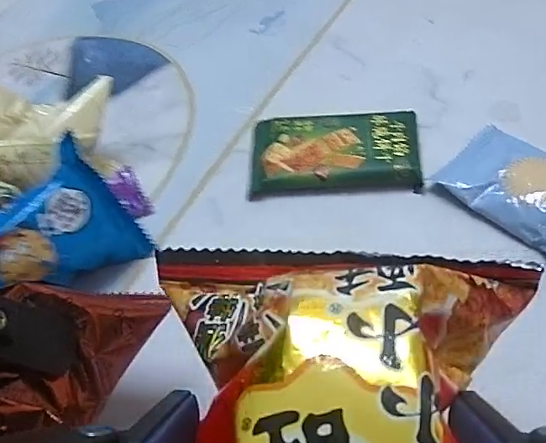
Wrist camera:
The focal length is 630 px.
Q: Depth-wise, which is further back, the light blue packet seen at (533, 199) or the red-and-yellow snack bag seen at (332, 425)?
A: the light blue packet
Q: Which one's further back, pixel (425, 424) or the green packet seen at (336, 153)?
A: the green packet seen at (336, 153)
Q: Compute the depth of pixel (3, 397) in camera coordinates. Don't use digits.
A: one hundred fifty-nine millimetres
Q: what depth is pixel (529, 117) at
Don't use digits.
A: three hundred twenty-five millimetres
Q: Of pixel (393, 421) and pixel (460, 78), which has the smaller depth?
A: pixel (393, 421)
Q: How far does the camera sit from pixel (7, 221)? Don't use digits.
A: two hundred fifty-one millimetres
Q: depth from camera for pixel (207, 92)
Don't use digits.
A: three hundred seventy millimetres
Q: Please give distance of the light blue packet seen at (533, 199) from the green packet seen at (336, 153). Don't use digits.
A: ninety-seven millimetres
